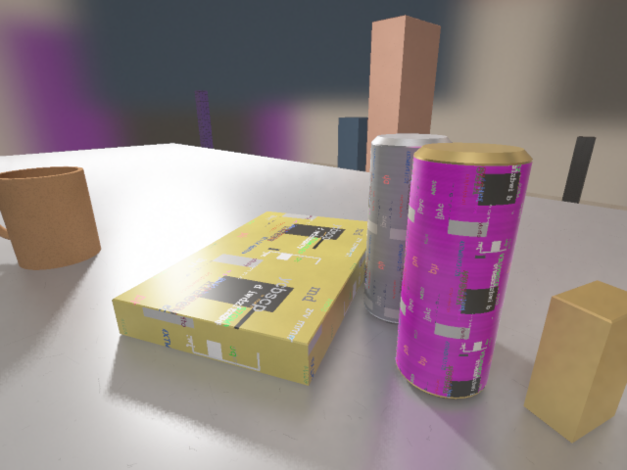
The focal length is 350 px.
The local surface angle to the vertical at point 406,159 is 0 deg.
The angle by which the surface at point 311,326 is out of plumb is 89 deg.
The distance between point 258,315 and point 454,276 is 4.7 inches.
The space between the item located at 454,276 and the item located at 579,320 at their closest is 0.8 inches.
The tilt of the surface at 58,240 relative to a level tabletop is 89 deg.
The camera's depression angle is 20 deg.
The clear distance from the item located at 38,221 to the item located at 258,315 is 5.7 inches.
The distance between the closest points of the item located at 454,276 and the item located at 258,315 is 1.7 inches.
